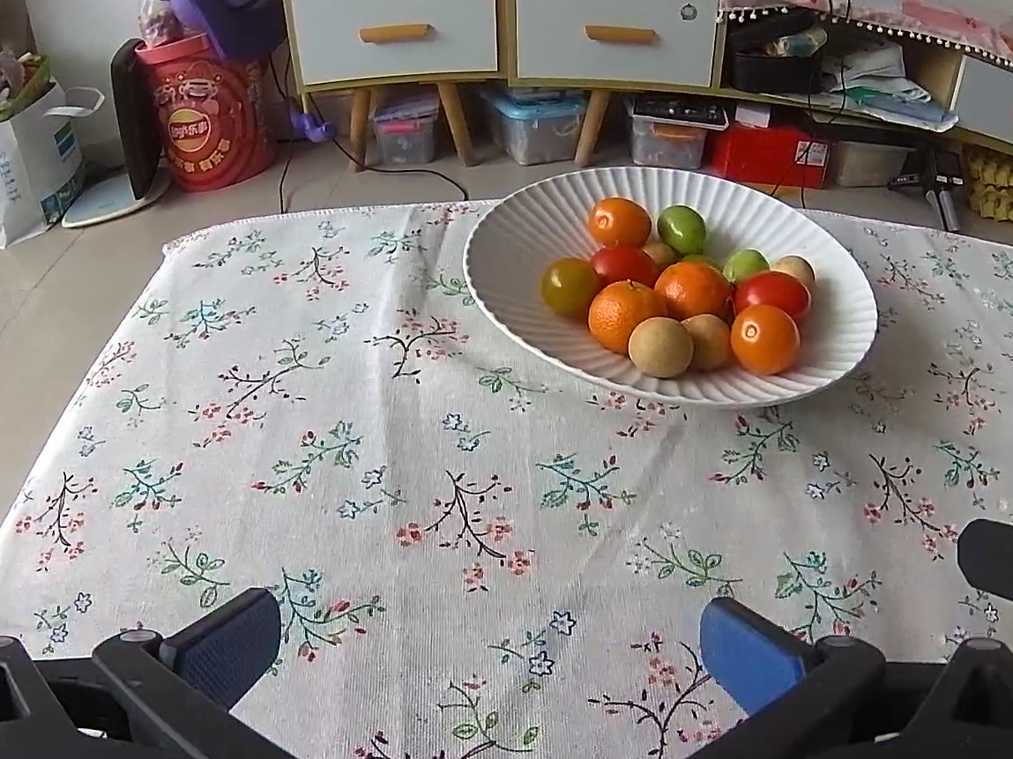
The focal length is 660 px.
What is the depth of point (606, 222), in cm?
33.1
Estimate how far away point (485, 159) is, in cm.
120.7
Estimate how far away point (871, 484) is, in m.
0.262
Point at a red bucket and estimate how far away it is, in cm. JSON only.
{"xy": [209, 108], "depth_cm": 108.2}
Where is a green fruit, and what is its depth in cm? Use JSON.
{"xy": [679, 224], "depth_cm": 33.3}
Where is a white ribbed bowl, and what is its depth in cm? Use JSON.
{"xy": [537, 227], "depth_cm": 34.7}
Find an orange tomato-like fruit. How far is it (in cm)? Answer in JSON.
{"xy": [621, 307], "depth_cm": 27.9}
